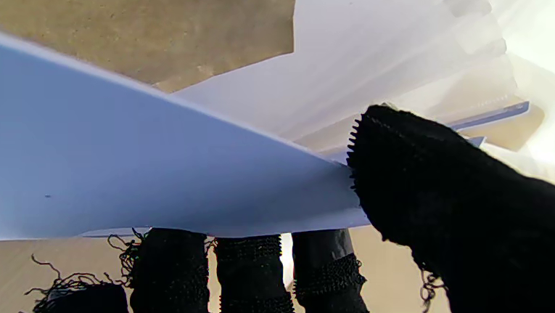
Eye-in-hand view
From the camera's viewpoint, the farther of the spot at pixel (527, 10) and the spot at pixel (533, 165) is the spot at pixel (527, 10).
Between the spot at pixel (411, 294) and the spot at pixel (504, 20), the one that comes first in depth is the spot at pixel (411, 294).
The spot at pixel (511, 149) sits 49.4 centimetres from the camera.
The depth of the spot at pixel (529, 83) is 51.8 centimetres.
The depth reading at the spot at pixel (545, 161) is 47.5 centimetres.
